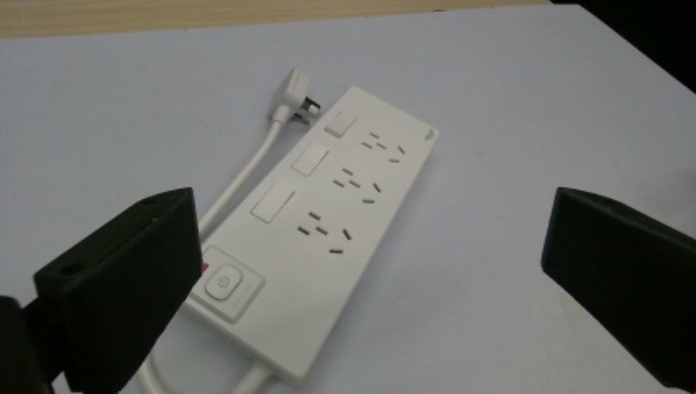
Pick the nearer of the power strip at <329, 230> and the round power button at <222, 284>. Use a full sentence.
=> Depth-wise, of the power strip at <329, 230> and the round power button at <222, 284>, the nearer is the round power button.
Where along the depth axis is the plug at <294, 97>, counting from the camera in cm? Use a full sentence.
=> From the lens, the plug at <294, 97> is about 27.0 centimeters away.
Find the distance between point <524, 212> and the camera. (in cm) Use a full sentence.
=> The image puts point <524, 212> at a depth of 29.0 centimeters.
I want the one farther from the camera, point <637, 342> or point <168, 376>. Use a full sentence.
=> Of point <637, 342> and point <168, 376>, the one farther from the camera is point <168, 376>.
